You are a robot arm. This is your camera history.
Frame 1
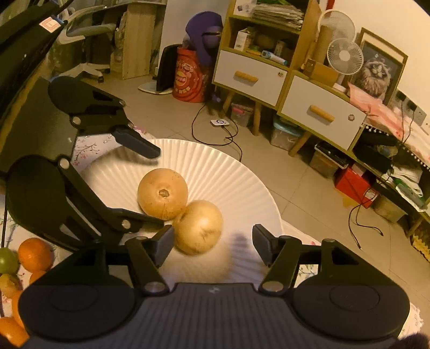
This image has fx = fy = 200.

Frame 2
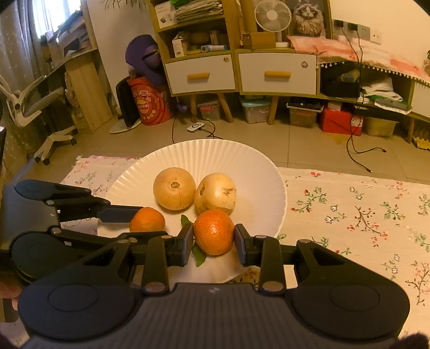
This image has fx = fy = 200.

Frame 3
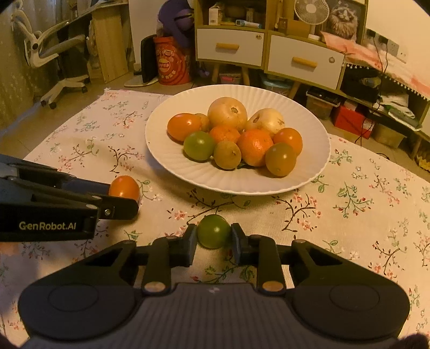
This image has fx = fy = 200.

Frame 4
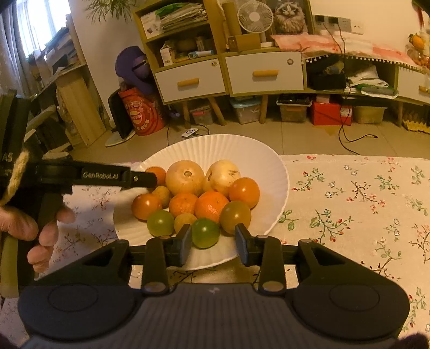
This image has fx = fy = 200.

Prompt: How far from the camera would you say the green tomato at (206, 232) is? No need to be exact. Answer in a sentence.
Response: That's 0.17m.

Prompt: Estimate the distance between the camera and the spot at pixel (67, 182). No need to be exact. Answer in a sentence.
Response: It's 0.12m away.

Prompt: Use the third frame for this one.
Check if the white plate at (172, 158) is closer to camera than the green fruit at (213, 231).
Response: No

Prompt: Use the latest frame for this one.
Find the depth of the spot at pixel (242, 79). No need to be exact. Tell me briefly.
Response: 0.88m from the camera.

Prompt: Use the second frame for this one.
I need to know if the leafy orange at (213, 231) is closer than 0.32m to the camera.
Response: Yes

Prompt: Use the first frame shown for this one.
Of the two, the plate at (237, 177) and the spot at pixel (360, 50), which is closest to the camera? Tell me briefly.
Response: Looks like the plate at (237, 177).

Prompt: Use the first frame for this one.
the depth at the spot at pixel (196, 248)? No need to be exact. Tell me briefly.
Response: 0.16m, roughly.

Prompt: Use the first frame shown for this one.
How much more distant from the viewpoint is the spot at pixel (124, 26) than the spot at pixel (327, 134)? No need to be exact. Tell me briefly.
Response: Close to 0.29m.

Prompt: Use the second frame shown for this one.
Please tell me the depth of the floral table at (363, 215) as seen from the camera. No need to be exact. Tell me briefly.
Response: Looks like 0.19m.

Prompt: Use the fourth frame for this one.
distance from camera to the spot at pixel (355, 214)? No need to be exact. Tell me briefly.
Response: Roughly 0.18m.

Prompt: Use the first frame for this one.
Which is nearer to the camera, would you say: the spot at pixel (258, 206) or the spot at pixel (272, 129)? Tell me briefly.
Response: Should be the spot at pixel (258, 206).

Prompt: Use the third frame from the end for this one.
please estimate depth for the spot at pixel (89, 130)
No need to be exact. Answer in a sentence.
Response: I'd say 1.48m.

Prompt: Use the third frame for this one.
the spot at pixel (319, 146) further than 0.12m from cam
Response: Yes

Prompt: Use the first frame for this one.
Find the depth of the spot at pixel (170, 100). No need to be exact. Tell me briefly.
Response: Around 1.18m.

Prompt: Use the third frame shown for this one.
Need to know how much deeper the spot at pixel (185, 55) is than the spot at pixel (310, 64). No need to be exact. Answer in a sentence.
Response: It's 0.33m deeper.

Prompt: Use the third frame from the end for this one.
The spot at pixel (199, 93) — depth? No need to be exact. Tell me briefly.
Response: Estimated at 1.02m.

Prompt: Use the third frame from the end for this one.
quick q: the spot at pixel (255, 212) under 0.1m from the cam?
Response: No

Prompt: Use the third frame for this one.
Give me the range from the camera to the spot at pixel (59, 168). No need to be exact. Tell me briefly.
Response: Close to 0.22m.

